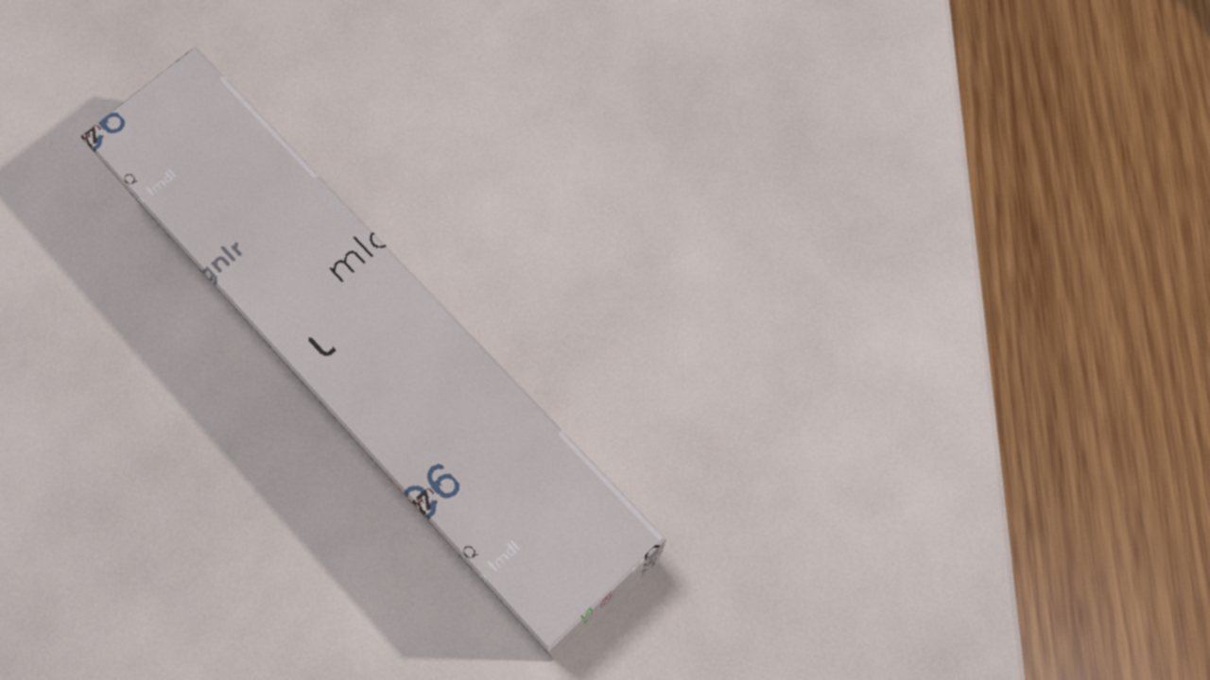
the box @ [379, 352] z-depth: 34 centimetres
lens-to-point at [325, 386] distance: 33 centimetres
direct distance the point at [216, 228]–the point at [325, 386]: 5 centimetres
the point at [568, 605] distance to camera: 32 centimetres
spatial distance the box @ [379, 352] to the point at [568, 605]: 8 centimetres
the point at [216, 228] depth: 35 centimetres
